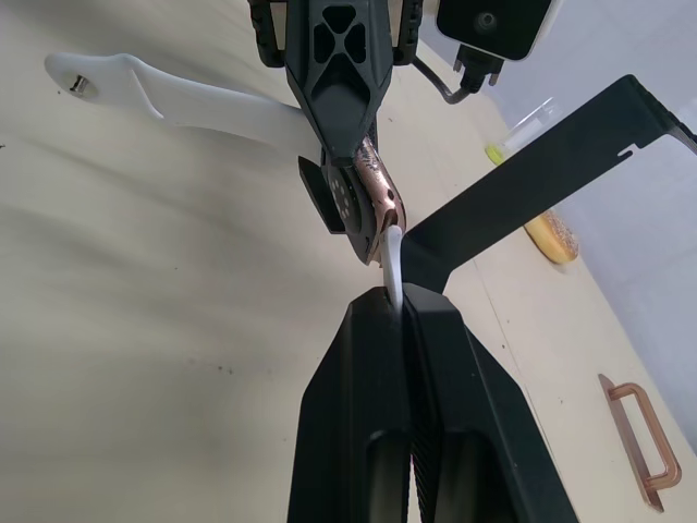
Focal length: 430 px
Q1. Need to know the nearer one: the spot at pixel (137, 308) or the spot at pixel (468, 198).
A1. The spot at pixel (137, 308).

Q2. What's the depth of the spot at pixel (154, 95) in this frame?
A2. Around 0.11 metres.

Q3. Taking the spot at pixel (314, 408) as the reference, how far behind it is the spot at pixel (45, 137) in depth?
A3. Around 0.11 metres.

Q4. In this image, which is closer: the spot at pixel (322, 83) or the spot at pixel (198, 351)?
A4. The spot at pixel (322, 83).

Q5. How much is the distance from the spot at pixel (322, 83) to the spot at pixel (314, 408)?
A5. Around 0.07 metres.

